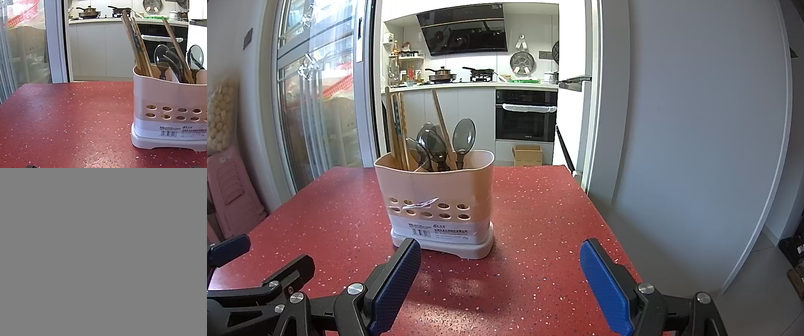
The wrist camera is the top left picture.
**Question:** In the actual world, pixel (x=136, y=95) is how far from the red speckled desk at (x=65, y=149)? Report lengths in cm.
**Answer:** 15.8 centimetres

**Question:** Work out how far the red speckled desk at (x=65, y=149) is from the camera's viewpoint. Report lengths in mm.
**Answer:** 299 millimetres

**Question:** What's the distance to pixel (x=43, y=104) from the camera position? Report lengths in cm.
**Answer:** 47.8 centimetres

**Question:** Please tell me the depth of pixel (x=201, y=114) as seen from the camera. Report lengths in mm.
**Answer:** 246 millimetres

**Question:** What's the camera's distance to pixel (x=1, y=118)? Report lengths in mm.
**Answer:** 416 millimetres

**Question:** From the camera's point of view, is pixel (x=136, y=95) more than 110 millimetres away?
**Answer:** yes

